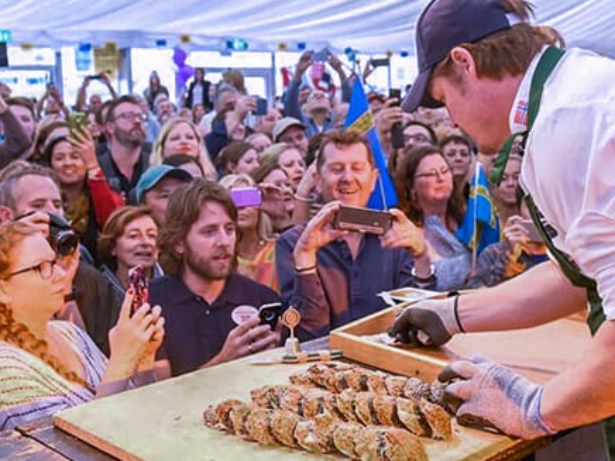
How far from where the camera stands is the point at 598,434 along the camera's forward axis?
2790 mm

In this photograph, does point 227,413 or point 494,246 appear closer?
point 227,413

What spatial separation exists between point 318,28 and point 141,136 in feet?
10.7

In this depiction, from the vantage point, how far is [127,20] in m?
6.94

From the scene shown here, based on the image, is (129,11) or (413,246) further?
(129,11)

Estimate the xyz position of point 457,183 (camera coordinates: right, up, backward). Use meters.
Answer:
(0.78, 0.24, -4.49)

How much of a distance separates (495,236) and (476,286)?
0.81 metres

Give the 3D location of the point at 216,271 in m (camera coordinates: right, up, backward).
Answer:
(-0.29, -0.13, -2.83)

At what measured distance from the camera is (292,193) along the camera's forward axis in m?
4.15

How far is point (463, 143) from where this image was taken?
16.7 ft

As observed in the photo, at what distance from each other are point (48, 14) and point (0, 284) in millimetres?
4647

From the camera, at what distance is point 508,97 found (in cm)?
145

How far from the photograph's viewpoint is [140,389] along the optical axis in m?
1.75

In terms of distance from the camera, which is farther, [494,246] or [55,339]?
[494,246]

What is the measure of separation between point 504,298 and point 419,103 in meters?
0.50

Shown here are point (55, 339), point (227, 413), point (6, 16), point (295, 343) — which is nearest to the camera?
point (227, 413)

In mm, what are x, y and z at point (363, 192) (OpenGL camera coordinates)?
(221, 150, -3443)

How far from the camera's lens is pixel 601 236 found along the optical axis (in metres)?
1.20

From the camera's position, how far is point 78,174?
13.2ft

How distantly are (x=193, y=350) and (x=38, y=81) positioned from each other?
11.0 m

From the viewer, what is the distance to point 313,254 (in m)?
2.95

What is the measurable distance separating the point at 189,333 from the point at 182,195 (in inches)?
19.3

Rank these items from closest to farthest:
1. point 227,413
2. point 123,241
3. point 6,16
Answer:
1. point 227,413
2. point 123,241
3. point 6,16
